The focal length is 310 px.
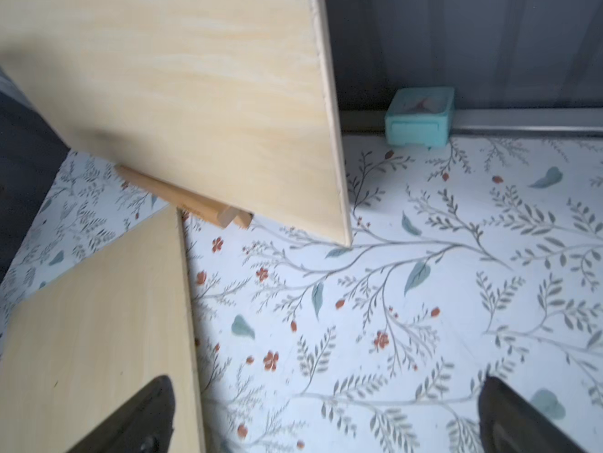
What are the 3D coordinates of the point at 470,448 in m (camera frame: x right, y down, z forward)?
(0.123, 0.148, 0.214)

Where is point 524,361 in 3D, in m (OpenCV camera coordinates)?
(0.166, 0.093, 0.215)

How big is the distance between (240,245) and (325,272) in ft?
0.367

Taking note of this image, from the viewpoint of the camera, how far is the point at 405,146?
31.0cm

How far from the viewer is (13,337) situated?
47.0 centimetres

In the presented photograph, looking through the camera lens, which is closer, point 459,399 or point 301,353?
point 459,399

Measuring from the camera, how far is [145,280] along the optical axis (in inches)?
15.38

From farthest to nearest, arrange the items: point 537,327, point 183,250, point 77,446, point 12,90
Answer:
point 12,90 → point 183,250 → point 537,327 → point 77,446

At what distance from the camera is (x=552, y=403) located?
7.92 inches

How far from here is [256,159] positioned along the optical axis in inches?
9.17

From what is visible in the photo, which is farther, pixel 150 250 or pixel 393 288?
pixel 150 250

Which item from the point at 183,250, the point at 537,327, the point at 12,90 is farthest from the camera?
the point at 12,90

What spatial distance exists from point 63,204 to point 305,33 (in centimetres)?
56.4

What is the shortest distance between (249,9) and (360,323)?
23.2 centimetres

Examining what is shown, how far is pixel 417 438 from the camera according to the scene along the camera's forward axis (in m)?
0.230

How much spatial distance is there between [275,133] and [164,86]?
0.316ft

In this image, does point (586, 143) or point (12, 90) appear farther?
point (12, 90)

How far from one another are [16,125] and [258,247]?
1.700 feet

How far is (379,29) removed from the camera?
25.8 centimetres

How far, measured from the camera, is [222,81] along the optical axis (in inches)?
7.67

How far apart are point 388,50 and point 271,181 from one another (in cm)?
15.9

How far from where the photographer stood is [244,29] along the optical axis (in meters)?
0.158

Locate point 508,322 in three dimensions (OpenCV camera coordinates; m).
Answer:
(0.161, 0.069, 0.226)
